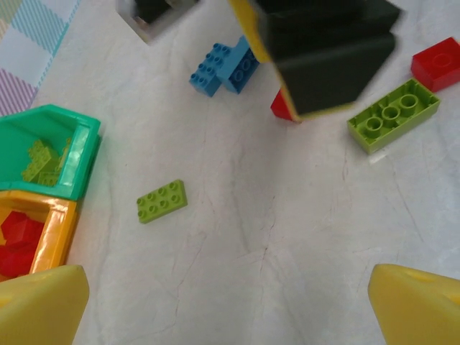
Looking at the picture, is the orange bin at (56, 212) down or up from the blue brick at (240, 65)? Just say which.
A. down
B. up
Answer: A
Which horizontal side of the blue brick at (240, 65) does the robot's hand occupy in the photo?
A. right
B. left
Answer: B
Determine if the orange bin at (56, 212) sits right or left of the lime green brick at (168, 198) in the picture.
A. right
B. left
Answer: B
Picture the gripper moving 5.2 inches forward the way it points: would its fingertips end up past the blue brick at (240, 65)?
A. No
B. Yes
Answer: A
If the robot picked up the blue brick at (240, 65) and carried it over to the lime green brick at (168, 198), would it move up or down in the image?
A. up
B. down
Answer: B
